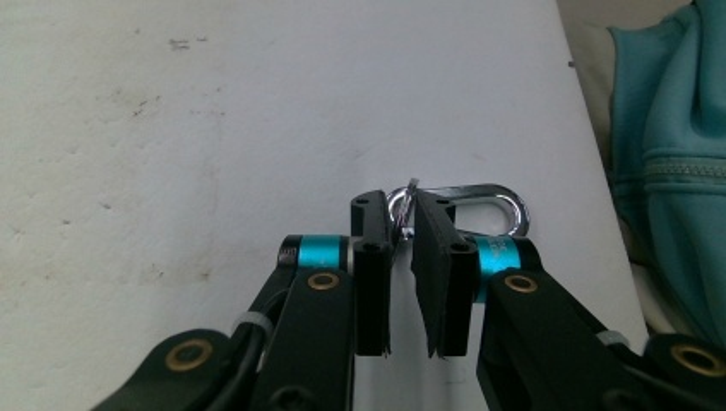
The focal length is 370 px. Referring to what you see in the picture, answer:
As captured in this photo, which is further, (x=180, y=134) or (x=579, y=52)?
(x=579, y=52)

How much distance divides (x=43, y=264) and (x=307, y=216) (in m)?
0.09

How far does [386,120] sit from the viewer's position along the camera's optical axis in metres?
0.14

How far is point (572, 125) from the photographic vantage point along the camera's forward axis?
5.57 inches

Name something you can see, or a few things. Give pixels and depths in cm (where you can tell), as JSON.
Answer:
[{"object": "carabiner", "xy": [488, 206], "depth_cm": 13.1}, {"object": "small split ring", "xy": [399, 208]}]

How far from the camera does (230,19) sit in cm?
16.0

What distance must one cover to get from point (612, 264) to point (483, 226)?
0.04 m

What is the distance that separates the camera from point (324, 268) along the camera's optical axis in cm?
7.4

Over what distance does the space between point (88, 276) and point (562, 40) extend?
0.20 metres

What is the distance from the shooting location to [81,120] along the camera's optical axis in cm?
14.4

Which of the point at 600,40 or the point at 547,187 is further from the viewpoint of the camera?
the point at 600,40

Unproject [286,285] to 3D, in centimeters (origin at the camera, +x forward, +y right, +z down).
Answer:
(7.8, -1.6, 1.7)

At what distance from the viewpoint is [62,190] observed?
134 mm

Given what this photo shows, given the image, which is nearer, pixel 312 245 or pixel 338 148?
pixel 312 245

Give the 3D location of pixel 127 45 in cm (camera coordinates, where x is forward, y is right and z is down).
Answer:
(15.6, -10.0, -6.8)

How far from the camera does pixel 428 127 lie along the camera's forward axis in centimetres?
14.2

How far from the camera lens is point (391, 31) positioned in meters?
0.16

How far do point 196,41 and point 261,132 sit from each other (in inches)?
2.14
